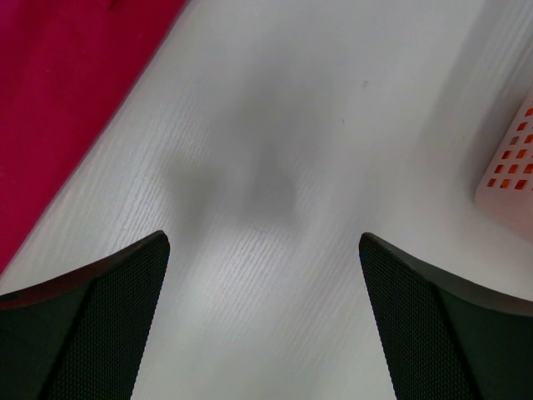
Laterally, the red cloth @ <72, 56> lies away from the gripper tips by 10.6 cm to the left.
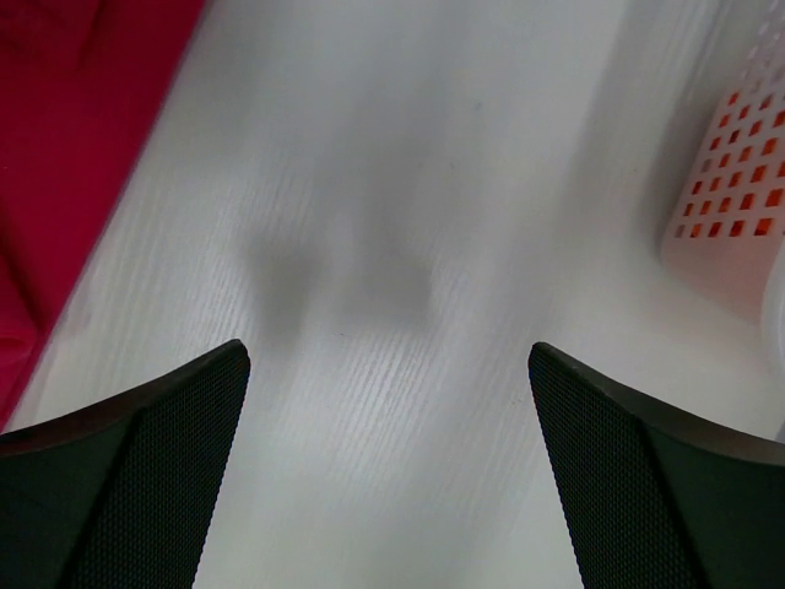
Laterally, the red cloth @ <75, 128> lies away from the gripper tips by 12.1 cm to the left.
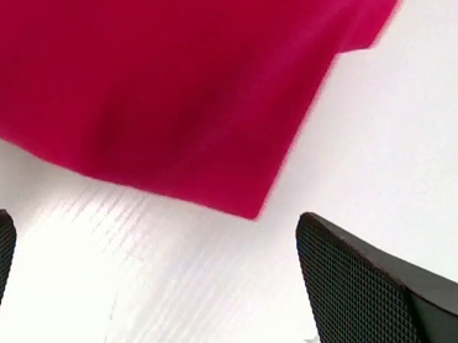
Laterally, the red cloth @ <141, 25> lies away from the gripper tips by 0.4 cm to the left.
